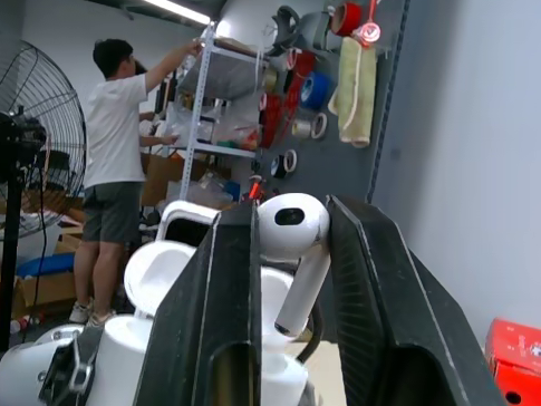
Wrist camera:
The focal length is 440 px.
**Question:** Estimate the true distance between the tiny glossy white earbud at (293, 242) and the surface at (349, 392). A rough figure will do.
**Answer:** roughly 3 cm

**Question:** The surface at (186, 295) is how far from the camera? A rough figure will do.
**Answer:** roughly 7 cm

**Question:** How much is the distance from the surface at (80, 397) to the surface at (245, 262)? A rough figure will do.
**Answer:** roughly 20 cm

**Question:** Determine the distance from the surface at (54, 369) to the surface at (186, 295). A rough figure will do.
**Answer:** roughly 21 cm

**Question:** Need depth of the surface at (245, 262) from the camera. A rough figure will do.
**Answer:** roughly 7 cm

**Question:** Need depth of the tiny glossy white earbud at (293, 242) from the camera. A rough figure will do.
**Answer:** roughly 10 cm

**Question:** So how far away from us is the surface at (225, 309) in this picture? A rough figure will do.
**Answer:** roughly 6 cm

